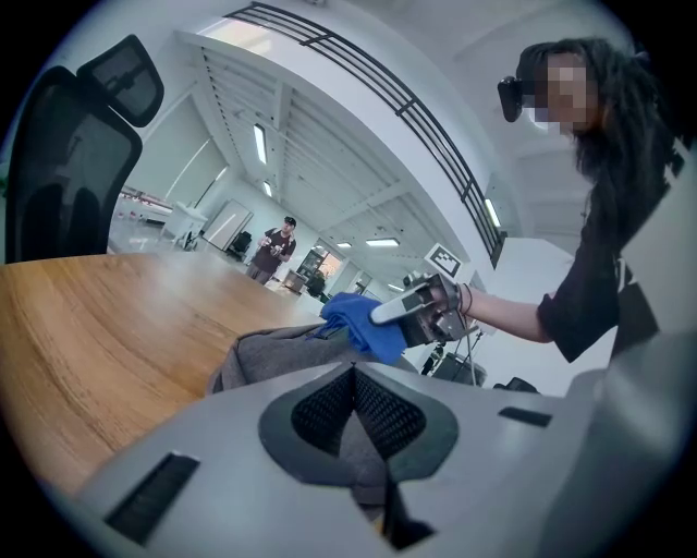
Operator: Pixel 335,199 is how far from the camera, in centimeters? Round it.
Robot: 349 cm
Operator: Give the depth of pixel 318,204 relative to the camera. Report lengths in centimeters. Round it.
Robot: 416 cm
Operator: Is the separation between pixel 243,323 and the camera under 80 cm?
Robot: yes
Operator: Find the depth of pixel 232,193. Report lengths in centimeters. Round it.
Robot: 443 cm
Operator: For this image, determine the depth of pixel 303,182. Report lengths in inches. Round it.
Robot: 139 in
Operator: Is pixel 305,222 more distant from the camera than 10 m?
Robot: no
